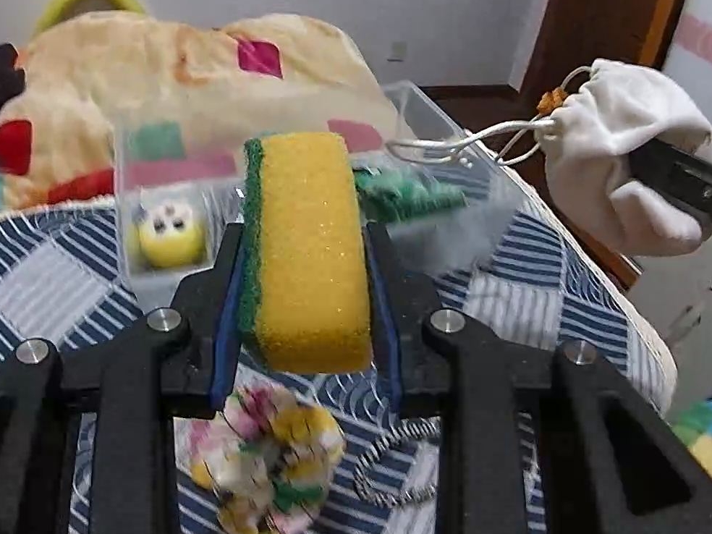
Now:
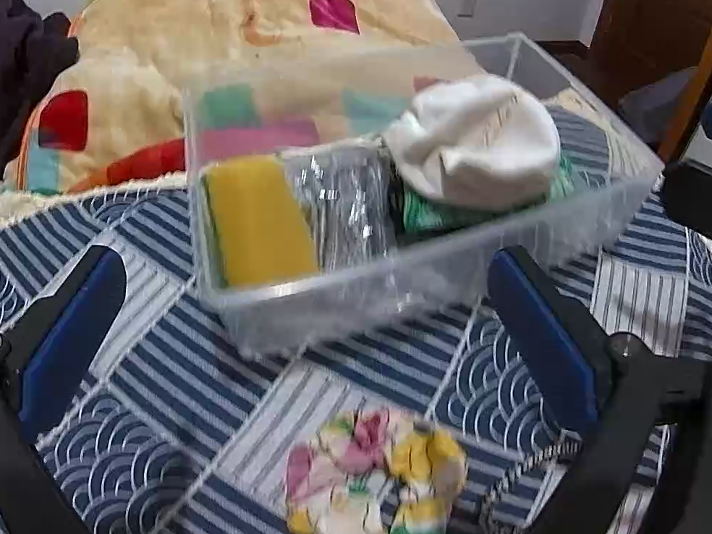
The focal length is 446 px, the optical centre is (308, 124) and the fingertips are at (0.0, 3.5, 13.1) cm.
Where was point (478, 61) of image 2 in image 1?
[394, 105]
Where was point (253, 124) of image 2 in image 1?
[178, 156]
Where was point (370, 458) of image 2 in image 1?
[257, 423]
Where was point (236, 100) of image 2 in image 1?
[163, 135]
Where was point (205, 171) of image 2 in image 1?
[132, 194]
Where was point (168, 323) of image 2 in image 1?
[99, 315]
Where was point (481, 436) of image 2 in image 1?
[358, 416]
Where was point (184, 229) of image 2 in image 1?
[112, 240]
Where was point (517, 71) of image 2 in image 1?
[407, 116]
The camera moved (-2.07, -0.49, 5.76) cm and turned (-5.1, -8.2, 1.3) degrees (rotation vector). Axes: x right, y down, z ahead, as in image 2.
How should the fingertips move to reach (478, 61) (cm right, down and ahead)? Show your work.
In image 1: (394, 105)
Lens distortion: too large to triangulate
Estimated depth ≈ 32.0 cm
Right of the camera ≈ 13.0 cm
Down from the camera ≈ -4.9 cm
Offset = (right, down, depth) − fingertips = (13.0, -4.9, 32.0) − (0.0, 3.5, 13.1) = (13.0, -8.4, 18.9) cm
Between the fingers? no
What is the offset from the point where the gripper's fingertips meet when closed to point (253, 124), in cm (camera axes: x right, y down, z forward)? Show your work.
In image 1: (178, 156)
Lens distortion: too large to triangulate
Estimated depth ≈ 30.3 cm
Right of the camera = (x − centre x) × depth ÷ focal length = (253 − 308) × 30.3 ÷ 446 = -3.7 cm
Down from the camera = (y − centre y) × depth ÷ focal length = (124 − 124) × 30.3 ÷ 446 = 0.0 cm
Offset = (right, down, depth) − fingertips = (-3.7, 0.0, 30.3) − (0.0, 3.5, 13.1) = (-3.7, -3.5, 17.2) cm
Between the fingers? no
